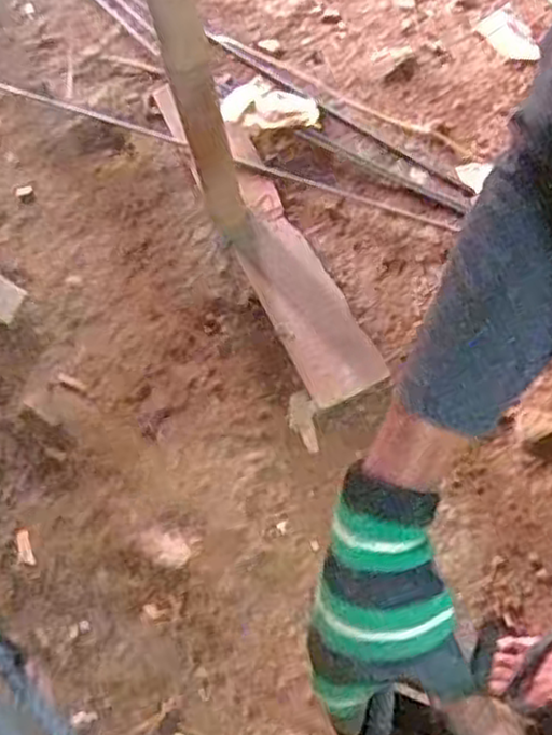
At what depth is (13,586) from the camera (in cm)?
133.2

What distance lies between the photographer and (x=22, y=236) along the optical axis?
1551mm

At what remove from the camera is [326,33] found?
5.333 ft

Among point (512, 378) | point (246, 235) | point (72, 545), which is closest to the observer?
point (512, 378)

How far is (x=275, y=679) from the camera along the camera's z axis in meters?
1.207

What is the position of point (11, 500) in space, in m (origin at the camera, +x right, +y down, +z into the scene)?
(-0.429, 0.214, 1.389)

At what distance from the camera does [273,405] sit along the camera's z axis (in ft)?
4.467

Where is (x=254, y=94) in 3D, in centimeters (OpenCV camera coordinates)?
(-3.9, -52.1, 155.2)

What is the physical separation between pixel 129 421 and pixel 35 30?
86.3 cm

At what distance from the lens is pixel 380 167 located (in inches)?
59.11

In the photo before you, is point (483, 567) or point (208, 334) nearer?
point (483, 567)

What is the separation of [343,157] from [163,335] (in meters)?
0.469

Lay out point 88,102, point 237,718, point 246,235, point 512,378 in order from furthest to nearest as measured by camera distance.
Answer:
point 88,102 > point 246,235 > point 237,718 > point 512,378

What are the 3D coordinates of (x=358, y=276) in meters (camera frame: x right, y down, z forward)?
(0.144, -0.159, 1.427)

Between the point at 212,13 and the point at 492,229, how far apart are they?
1396 millimetres

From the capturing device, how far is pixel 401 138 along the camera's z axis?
152.3cm

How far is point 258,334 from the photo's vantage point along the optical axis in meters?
1.413

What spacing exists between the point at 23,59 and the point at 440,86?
2.736 feet

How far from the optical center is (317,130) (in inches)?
60.58

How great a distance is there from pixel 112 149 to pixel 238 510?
2.475 feet

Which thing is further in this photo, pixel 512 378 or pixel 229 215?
pixel 229 215

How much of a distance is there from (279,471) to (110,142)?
0.741m

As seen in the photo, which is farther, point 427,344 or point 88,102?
point 88,102
